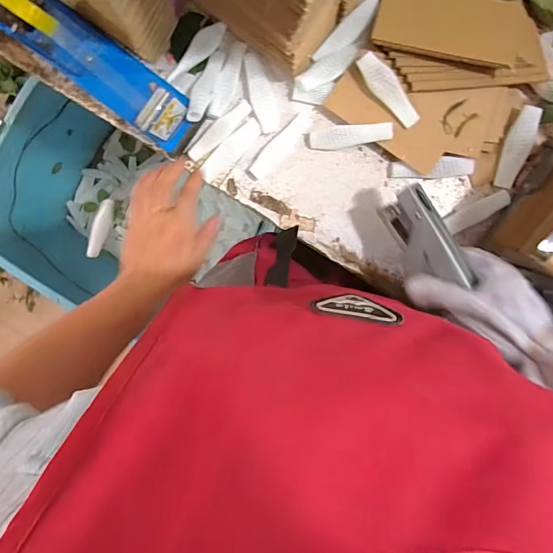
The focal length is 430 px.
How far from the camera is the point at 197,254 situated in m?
0.448

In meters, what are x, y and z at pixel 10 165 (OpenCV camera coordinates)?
(-0.642, -0.268, 0.999)

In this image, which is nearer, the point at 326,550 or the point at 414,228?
the point at 326,550

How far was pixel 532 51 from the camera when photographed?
43.9 centimetres

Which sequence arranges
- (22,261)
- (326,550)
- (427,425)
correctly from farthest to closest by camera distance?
(22,261), (427,425), (326,550)

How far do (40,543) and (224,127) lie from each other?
420mm

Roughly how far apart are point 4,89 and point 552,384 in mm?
1567

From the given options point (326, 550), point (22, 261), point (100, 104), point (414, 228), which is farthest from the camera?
point (22, 261)

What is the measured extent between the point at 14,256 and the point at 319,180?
872 millimetres

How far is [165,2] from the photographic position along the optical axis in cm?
40.6

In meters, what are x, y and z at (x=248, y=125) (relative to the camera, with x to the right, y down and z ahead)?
(-0.031, -0.170, 0.468)

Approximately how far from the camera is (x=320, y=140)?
46.8cm

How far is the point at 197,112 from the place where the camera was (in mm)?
427

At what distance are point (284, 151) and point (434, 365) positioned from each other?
13.79 inches

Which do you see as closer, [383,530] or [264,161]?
[383,530]

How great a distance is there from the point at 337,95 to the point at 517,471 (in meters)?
0.406

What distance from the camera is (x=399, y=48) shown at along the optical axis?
17.00 inches

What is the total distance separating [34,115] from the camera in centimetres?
99.1

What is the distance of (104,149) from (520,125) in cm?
114.3

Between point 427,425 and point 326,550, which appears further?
point 427,425

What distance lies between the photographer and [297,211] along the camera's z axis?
494 mm

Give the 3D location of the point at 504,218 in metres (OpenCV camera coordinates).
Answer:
(0.251, -0.065, 0.473)

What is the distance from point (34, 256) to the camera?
1.053 metres
